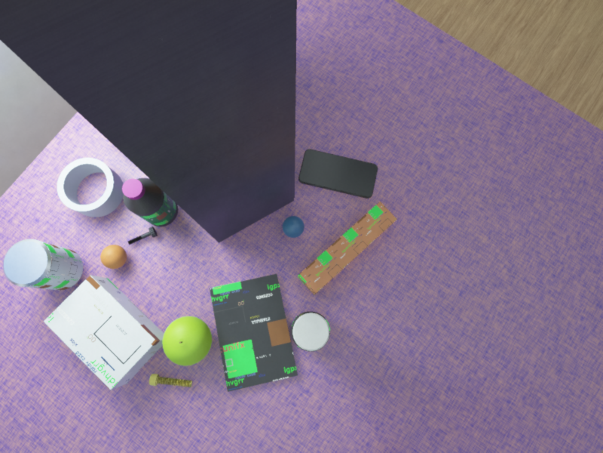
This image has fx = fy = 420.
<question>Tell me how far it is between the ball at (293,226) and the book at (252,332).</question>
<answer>7.7 in.</answer>
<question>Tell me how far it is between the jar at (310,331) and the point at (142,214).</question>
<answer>12.9 in.</answer>
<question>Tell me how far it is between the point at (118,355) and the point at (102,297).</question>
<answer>3.8 in.</answer>
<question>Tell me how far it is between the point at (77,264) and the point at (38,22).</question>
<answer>24.4 in.</answer>
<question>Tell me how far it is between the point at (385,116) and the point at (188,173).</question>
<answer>20.0 in.</answer>
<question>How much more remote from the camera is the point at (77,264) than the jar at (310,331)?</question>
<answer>4.0 in.</answer>
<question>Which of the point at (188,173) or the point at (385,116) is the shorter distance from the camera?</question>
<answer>The point at (188,173).</answer>
